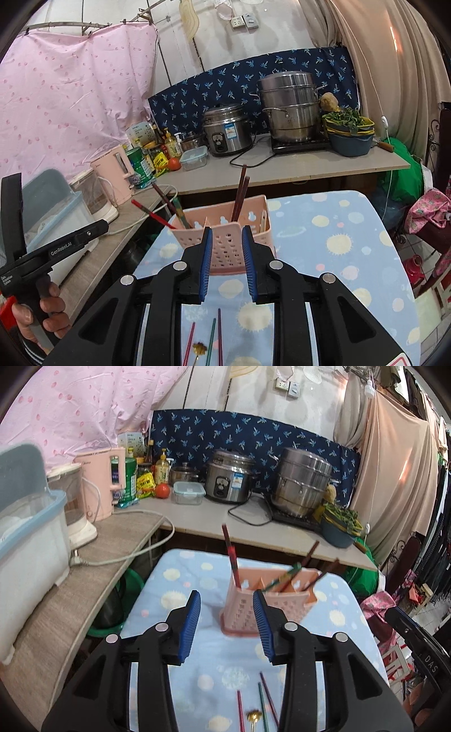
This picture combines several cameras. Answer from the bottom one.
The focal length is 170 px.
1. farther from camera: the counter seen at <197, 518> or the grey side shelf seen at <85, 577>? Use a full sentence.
Seen from the camera, of the counter seen at <197, 518> and the grey side shelf seen at <85, 577> the further one is the counter.
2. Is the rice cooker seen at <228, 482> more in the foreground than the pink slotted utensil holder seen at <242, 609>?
No
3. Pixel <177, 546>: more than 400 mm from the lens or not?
Yes
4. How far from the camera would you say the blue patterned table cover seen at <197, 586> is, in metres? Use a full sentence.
Relative to the camera, the blue patterned table cover seen at <197, 586> sits at a depth of 0.445 m.
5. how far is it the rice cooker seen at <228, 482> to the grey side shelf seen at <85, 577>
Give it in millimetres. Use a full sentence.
In the real scene, the rice cooker seen at <228, 482> and the grey side shelf seen at <85, 577> are separated by 710 mm, point to point.
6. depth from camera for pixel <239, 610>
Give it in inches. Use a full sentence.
Pixel <239, 610> has a depth from the camera of 11.3 in.
